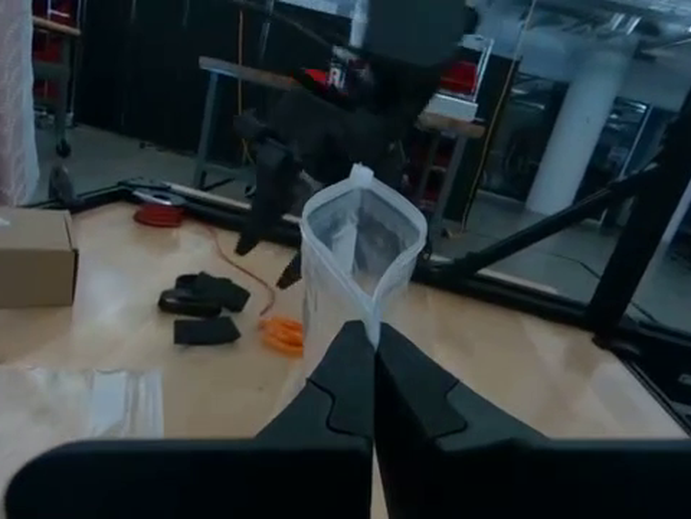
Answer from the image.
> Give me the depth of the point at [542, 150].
16.8ft
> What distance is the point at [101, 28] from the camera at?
15.3ft
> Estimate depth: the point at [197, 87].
15.6ft
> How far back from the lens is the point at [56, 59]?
11.8ft
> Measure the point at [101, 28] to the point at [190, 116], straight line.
4.1ft
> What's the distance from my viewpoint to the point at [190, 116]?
15.8ft
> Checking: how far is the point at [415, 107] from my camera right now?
1.1ft
